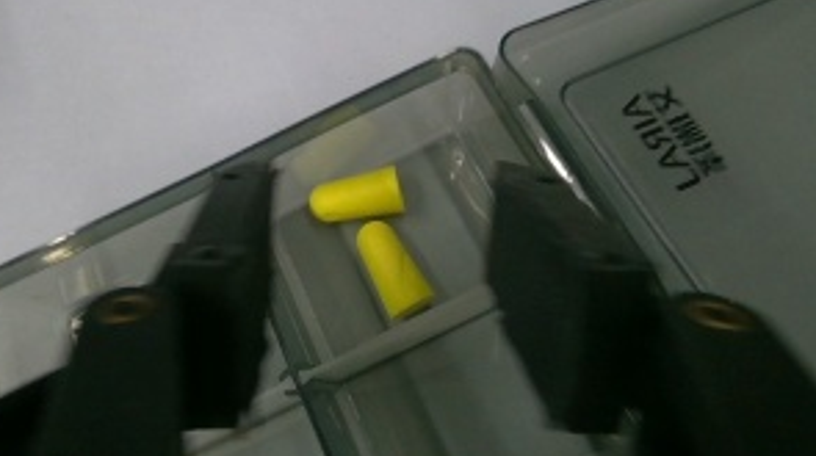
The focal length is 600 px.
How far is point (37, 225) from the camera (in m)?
0.183
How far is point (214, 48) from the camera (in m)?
0.195
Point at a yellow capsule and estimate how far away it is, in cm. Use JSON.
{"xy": [399, 280], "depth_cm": 15.1}
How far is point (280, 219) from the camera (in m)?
0.169
